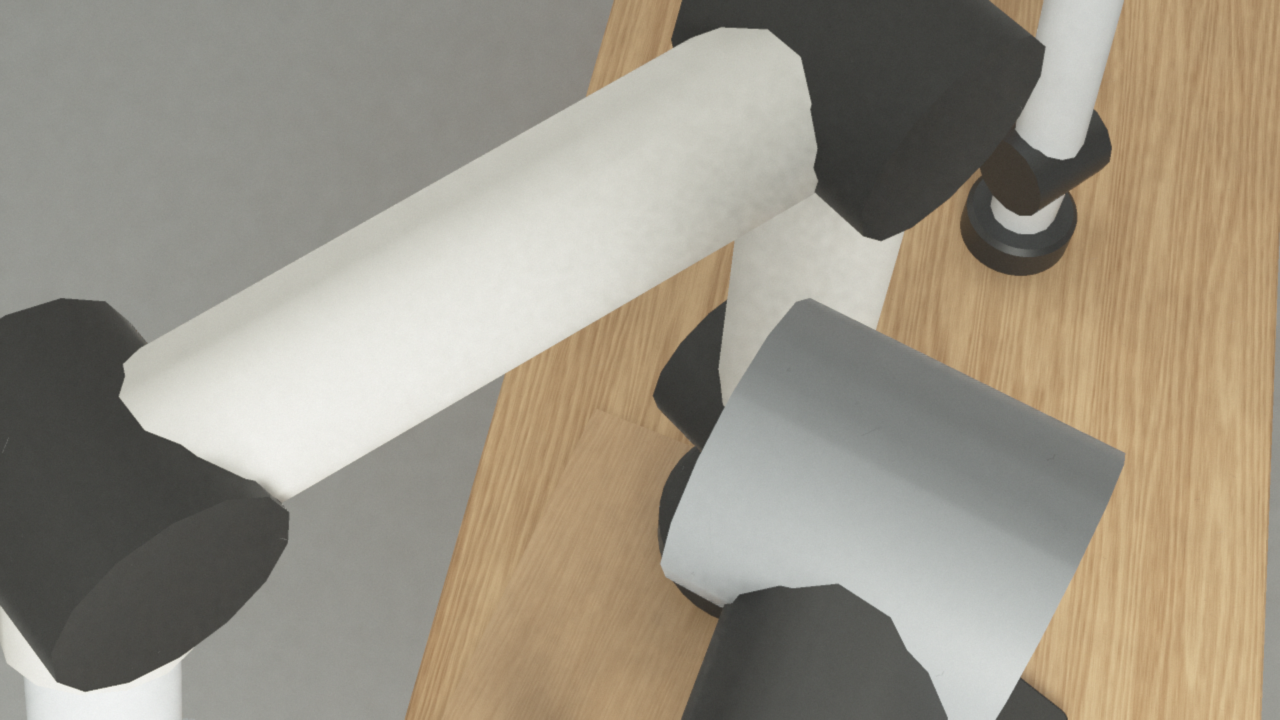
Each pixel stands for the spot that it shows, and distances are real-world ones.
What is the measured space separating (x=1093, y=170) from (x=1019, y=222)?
70 millimetres

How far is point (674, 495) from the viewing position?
1115mm

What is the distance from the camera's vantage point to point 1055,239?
122.2 centimetres

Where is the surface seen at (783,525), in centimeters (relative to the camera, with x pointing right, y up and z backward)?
(4.1, -4.7, -46.6)

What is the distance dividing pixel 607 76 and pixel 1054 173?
1.239 feet

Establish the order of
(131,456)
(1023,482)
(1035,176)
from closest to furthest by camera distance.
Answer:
(1023,482) → (131,456) → (1035,176)

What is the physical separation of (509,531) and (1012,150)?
0.44m

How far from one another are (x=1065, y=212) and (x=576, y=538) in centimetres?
44.1

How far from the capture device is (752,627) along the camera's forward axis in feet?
1.56

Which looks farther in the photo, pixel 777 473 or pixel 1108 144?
pixel 1108 144

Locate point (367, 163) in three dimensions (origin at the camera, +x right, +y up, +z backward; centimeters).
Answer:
(-37.6, 27.1, -227.8)

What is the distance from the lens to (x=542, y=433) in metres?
1.18

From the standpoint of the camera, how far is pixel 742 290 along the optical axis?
81.7cm

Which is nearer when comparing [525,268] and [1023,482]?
[1023,482]

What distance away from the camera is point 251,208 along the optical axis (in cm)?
223.9

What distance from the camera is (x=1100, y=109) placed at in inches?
52.09

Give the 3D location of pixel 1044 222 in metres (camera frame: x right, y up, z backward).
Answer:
(0.298, 0.101, -1.214)

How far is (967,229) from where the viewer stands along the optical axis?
4.074 feet

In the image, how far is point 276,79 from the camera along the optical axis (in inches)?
92.28

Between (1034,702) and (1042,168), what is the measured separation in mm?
362

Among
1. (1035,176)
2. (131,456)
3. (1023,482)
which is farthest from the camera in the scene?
(1035,176)

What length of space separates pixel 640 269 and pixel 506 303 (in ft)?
0.18

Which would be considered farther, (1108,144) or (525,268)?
(1108,144)
